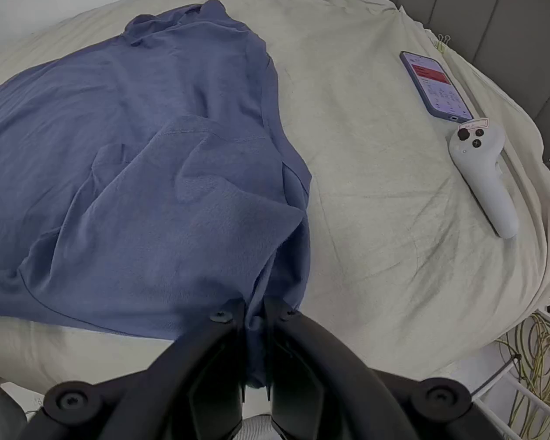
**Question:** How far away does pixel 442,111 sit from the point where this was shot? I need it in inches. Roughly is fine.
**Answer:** 10 in

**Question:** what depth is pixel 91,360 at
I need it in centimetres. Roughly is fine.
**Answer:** 12 cm

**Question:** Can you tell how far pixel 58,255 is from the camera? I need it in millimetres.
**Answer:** 129 mm

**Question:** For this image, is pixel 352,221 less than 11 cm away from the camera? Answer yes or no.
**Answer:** no

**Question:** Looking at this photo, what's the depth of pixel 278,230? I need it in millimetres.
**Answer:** 134 mm

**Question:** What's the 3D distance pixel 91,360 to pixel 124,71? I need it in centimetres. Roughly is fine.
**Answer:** 33 cm

